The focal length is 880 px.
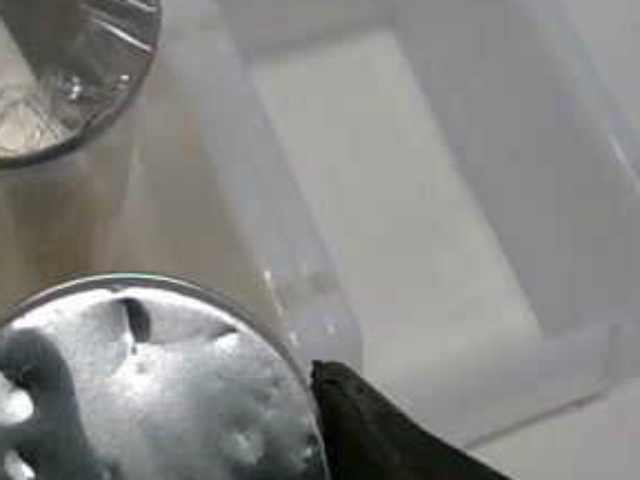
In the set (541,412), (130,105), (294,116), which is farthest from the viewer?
(294,116)

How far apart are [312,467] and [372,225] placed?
0.780 feet

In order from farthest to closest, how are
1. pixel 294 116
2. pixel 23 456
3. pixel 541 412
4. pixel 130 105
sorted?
pixel 294 116 → pixel 541 412 → pixel 130 105 → pixel 23 456

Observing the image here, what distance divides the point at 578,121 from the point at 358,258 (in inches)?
3.57

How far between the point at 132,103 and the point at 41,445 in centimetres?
8.6

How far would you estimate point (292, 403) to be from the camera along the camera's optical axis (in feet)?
0.374

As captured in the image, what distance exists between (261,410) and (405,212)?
24.6 cm

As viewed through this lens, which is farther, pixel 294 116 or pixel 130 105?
pixel 294 116

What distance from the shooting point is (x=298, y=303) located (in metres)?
0.246

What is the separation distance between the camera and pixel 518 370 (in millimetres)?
295

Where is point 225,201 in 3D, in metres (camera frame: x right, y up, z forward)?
(-0.028, 0.011, 0.252)

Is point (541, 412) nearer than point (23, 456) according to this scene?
No

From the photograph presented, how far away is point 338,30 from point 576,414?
17.5cm

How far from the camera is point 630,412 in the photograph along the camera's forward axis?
350 mm

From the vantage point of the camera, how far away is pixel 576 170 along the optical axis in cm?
30.8

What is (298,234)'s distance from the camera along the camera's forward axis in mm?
254

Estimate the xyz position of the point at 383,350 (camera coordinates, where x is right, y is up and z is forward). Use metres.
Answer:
(0.022, -0.041, 0.330)

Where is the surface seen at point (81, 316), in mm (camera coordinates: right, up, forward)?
(-31, -10, 111)

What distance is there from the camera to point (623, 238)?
298 millimetres

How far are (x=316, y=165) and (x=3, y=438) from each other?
25.3 centimetres

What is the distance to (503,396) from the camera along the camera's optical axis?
29.5cm

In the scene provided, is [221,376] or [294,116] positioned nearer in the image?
[221,376]

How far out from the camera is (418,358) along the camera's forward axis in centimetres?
33.3
